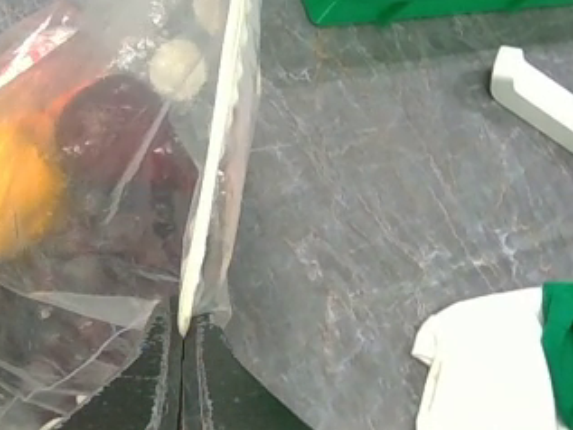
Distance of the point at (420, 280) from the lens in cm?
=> 46.3 centimetres.
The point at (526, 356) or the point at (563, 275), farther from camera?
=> The point at (563, 275).
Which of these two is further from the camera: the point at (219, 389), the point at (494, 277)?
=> The point at (494, 277).
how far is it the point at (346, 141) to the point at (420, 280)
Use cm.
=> 10.1 centimetres.
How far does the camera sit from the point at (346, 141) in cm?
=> 47.0 centimetres.
